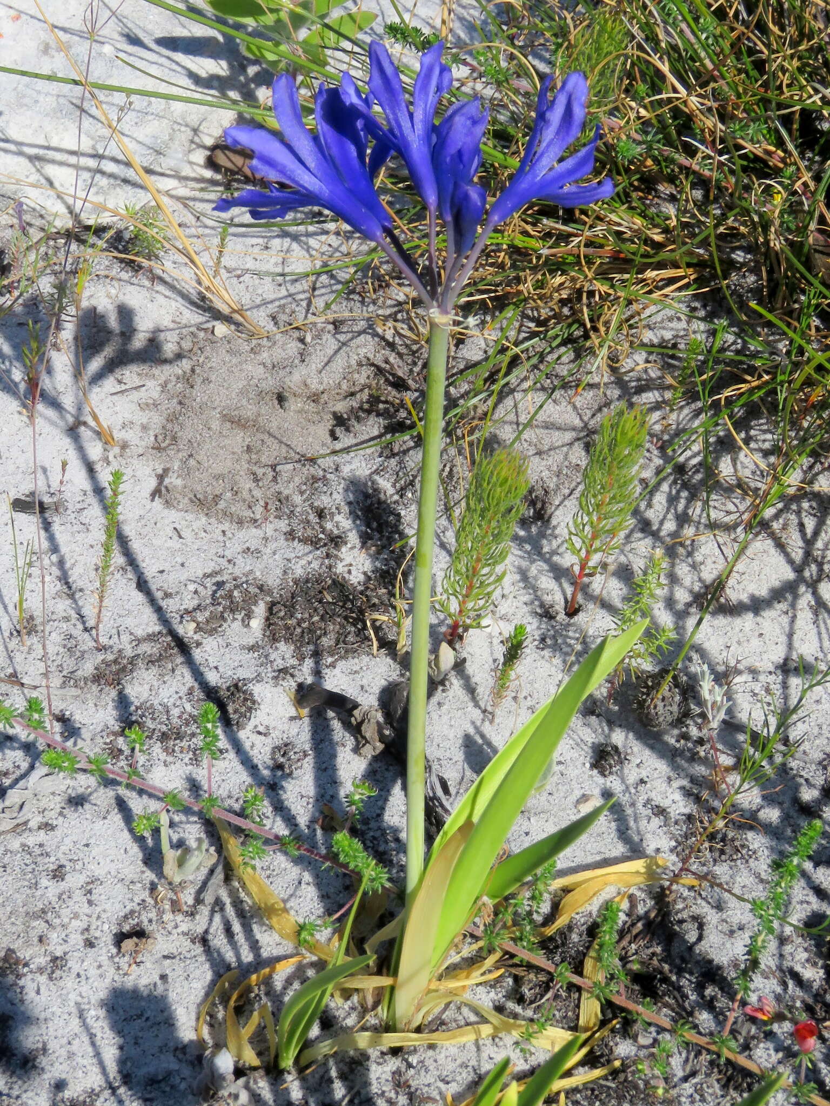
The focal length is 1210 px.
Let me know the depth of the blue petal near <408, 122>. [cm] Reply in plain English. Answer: That's 39.4 cm.
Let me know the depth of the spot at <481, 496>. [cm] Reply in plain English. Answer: That's 56.0 cm.
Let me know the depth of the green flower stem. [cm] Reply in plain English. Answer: That's 42.9 cm.
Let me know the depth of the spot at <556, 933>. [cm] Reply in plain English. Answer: That's 55.0 cm.
